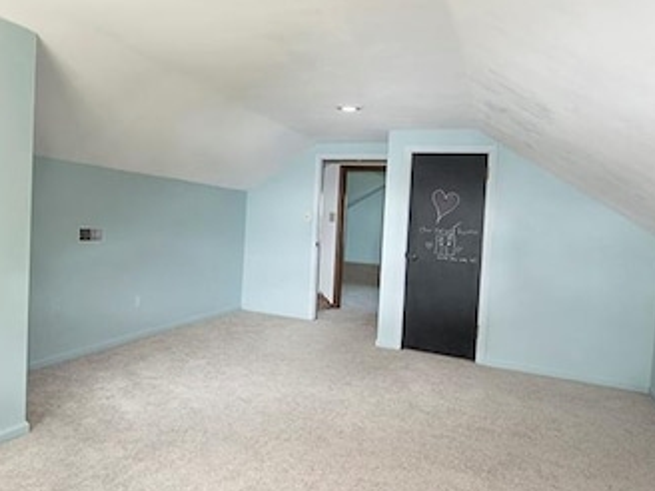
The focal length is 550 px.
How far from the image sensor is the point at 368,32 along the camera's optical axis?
266 cm

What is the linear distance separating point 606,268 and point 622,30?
321cm

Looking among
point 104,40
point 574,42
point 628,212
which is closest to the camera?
point 574,42

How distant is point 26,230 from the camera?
2459 mm

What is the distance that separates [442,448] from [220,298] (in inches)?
141

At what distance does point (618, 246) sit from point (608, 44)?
9.96 feet

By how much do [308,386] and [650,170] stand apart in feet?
7.40

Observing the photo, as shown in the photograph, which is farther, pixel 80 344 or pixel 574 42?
pixel 80 344

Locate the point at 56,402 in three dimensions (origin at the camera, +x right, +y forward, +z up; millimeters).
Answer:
(-1618, 3002, -943)

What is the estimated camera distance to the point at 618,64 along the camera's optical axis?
210 cm

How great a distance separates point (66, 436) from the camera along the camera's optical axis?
101 inches

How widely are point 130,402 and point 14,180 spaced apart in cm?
152

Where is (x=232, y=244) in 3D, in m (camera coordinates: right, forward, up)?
(-1.13, 6.26, 0.01)

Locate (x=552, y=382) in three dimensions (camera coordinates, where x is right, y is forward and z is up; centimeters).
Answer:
(162, 466, -105)

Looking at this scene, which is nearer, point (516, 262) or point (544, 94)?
point (544, 94)

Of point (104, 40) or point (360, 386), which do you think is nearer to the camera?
point (104, 40)

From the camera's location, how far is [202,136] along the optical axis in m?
4.51

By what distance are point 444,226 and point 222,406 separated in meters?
2.71

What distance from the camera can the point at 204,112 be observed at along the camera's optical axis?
4119 millimetres

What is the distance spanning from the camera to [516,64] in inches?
107

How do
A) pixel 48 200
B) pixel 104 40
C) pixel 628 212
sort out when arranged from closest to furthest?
pixel 104 40 → pixel 48 200 → pixel 628 212

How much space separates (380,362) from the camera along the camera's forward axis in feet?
15.5

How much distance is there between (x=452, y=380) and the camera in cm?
441
